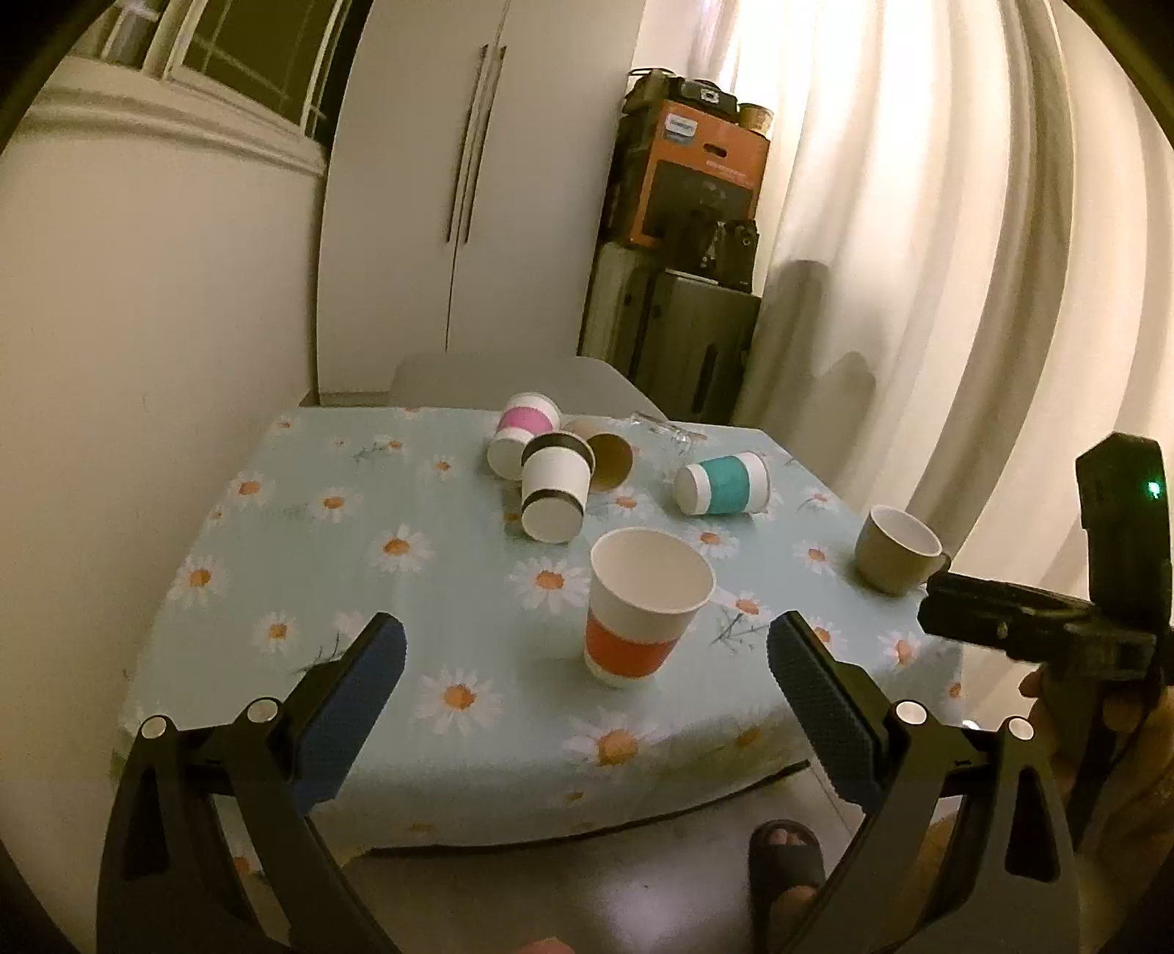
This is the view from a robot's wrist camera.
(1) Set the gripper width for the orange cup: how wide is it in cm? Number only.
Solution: 6.2
